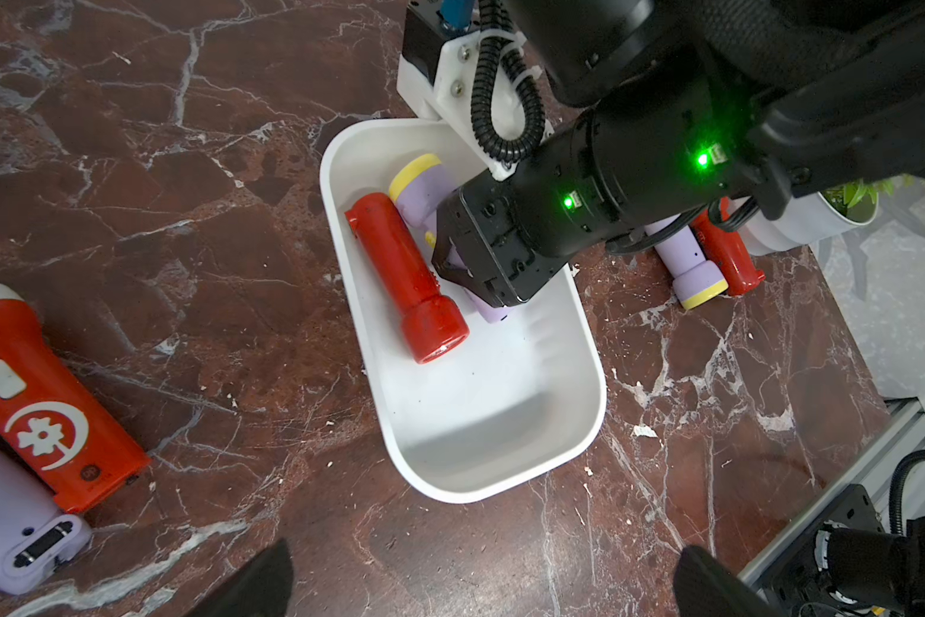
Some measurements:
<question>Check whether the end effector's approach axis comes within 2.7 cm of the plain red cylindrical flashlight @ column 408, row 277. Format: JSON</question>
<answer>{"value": false}</answer>
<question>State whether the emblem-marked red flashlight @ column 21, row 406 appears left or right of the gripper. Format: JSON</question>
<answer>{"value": "left"}</answer>
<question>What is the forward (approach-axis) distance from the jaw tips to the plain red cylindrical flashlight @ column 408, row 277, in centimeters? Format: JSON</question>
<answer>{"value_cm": 21}</answer>
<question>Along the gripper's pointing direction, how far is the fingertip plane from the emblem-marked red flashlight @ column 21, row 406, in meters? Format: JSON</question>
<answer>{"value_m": 0.10}</answer>
